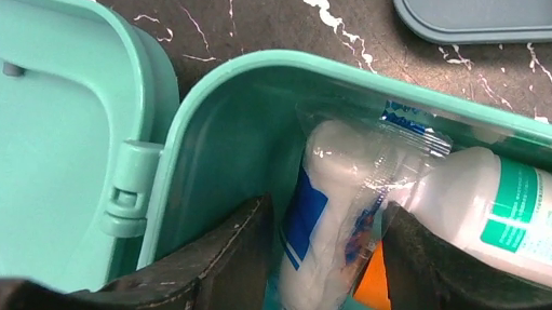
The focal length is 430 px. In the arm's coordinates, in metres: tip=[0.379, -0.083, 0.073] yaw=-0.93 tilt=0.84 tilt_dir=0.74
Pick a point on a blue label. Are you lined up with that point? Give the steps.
Blue label: pixel (308, 203)
Where the gripper would land if lowered vertically: (325, 211)
Offset right in the image: about -0.004 m
Offset up in the image: about 0.004 m
Image right, in the arm's axes = (cos(yaw), sin(yaw)) = (cos(-0.93), sin(-0.93)) = (0.598, -0.802)
Image up, in the arm's axes = (-sin(yaw), cos(yaw)) = (0.802, 0.598)
Move = offset right * image right + offset up * image up = -0.004 * (0.598, -0.802) + 0.004 * (0.802, 0.598) = (0.001, 0.006) m
Goal = tip + move = (0.379, -0.083) + (0.001, 0.006) = (0.380, -0.077) m
Distance to move = sqrt(0.001^2 + 0.006^2) = 0.006 m
Lined up (within 0.02 m)? 0.006 < 0.02, so yes
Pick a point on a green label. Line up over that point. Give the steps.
Green label: pixel (505, 232)
Where the gripper would land if lowered vertically: (325, 211)
Offset right in the image: about 0.063 m
Offset up in the image: about -0.007 m
Image right, in the arm's axes = (cos(yaw), sin(yaw)) = (cos(-0.93), sin(-0.93)) = (0.598, -0.802)
Image up, in the arm's axes = (-sin(yaw), cos(yaw)) = (0.802, 0.598)
Move = offset right * image right + offset up * image up = 0.063 * (0.598, -0.802) + (-0.007) * (0.802, 0.598) = (0.032, -0.055) m
Goal = tip + move = (0.379, -0.083) + (0.032, -0.055) = (0.411, -0.138) m
Distance to move = sqrt(0.032^2 + (-0.055)^2) = 0.064 m
Lined up to begin with (within 0.02 m)? 0.064 >= 0.02, so no
